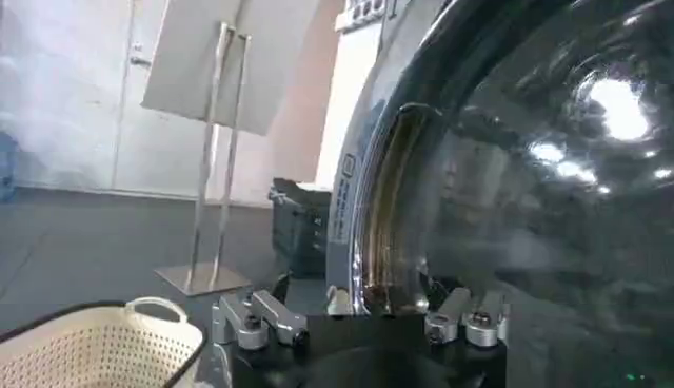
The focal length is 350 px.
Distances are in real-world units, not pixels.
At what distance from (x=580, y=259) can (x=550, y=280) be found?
1.9cm

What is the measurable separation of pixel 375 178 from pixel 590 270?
126 millimetres

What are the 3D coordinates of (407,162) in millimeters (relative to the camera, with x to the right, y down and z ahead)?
(39, -22, 207)

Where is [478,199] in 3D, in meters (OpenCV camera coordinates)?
(0.082, -0.001, 0.208)

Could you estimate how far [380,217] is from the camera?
0.681 feet

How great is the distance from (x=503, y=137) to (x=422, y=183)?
0.058m

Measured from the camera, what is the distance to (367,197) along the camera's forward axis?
8.04 inches

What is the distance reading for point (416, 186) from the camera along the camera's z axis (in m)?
0.210

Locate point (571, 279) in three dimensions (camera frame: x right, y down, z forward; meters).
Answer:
(0.125, 0.043, 0.187)

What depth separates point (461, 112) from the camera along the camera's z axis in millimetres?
215

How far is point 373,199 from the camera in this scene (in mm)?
205

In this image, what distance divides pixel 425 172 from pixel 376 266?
0.214 ft

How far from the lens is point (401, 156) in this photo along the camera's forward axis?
207mm

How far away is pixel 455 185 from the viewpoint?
0.692 ft

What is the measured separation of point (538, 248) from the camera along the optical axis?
0.193m

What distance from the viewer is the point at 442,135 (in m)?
0.210

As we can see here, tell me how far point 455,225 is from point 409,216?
0.029 metres
